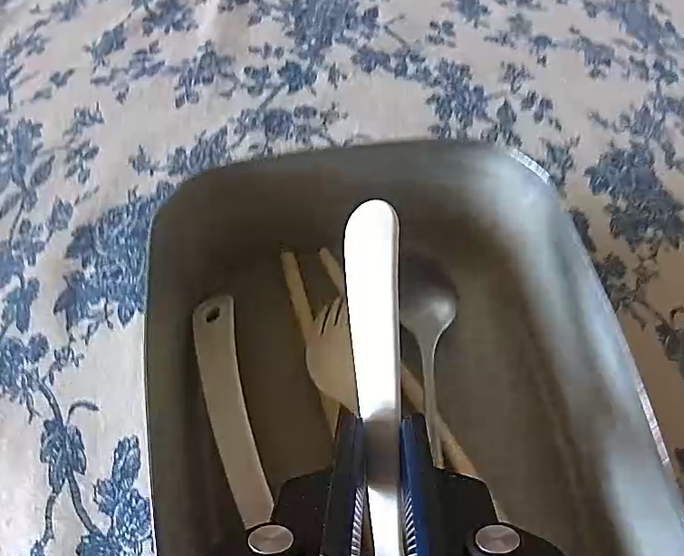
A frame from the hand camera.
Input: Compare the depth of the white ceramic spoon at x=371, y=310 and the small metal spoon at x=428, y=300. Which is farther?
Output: small metal spoon
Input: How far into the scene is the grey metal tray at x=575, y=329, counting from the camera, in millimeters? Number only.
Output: 158
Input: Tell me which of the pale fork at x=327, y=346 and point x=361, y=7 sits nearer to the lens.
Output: pale fork at x=327, y=346
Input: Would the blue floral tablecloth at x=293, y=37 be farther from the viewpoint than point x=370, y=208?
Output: Yes.
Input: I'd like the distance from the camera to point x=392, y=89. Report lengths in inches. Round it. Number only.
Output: 11
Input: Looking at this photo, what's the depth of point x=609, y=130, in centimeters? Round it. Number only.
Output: 26
